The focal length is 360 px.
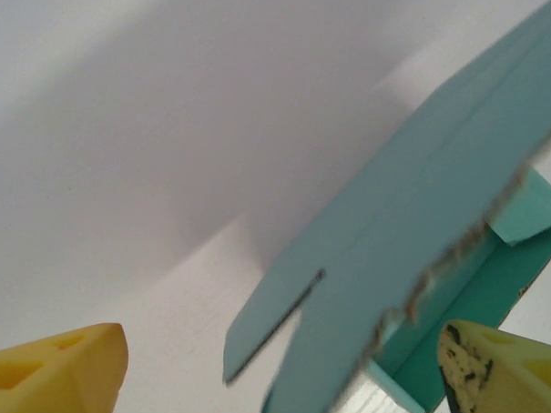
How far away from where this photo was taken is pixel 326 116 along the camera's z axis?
0.24m

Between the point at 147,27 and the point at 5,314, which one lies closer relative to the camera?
the point at 5,314

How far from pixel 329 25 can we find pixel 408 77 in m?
0.07

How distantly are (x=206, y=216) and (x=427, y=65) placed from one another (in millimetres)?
188

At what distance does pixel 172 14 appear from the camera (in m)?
0.23

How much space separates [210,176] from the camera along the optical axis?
8.64 inches

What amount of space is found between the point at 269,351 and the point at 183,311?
0.06 meters

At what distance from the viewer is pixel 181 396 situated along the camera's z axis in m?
0.20

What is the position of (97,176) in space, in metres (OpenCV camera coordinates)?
(-0.104, -0.017, 0.209)

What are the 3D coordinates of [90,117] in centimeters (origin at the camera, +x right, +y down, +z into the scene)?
(-11.0, -5.3, 21.3)

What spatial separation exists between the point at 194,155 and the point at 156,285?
0.265 feet

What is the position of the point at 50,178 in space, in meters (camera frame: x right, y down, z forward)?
(-0.130, -0.016, 0.205)

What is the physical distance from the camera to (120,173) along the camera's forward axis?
21.2cm

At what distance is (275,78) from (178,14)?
74 mm

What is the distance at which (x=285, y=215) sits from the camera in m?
0.22

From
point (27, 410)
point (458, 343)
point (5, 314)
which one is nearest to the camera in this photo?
point (27, 410)

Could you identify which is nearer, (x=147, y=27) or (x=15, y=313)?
(x=15, y=313)

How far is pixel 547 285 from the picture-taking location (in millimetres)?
245

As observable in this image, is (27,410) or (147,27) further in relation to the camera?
(147,27)

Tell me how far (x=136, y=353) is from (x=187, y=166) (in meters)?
0.11

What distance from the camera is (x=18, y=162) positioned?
0.20m

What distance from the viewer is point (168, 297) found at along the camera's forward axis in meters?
0.21

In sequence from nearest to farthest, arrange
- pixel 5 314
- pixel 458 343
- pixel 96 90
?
1. pixel 458 343
2. pixel 5 314
3. pixel 96 90
